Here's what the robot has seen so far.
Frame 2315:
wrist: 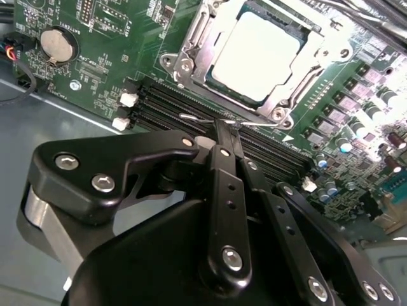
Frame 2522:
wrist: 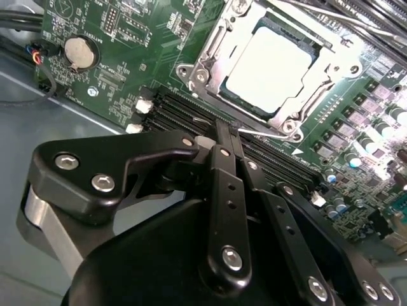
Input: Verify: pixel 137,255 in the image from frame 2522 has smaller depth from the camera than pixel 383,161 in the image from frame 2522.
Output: yes
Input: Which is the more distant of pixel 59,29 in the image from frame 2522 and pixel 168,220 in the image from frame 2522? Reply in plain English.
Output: Pixel 59,29 in the image from frame 2522, I'd say.
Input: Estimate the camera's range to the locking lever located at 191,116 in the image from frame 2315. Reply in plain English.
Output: I'd estimate 18.3 cm.
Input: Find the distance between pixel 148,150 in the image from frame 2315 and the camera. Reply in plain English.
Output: I'd estimate 9.4 cm.
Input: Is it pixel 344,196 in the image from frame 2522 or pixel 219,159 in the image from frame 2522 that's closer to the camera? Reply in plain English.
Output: Pixel 219,159 in the image from frame 2522 is in front.
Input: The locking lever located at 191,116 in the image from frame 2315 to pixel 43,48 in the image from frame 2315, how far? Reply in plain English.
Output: About 10.5 cm apart.
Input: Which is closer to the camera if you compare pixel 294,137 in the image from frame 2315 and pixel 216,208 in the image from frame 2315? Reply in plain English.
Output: Closer: pixel 216,208 in the image from frame 2315
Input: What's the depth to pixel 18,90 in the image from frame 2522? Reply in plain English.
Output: Depth: 17.5 cm.
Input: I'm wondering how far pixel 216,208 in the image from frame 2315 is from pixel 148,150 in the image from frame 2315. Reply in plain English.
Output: Somewhere around 3.4 cm.
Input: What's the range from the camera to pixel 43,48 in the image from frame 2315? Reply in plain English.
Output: The depth is 15.9 cm.
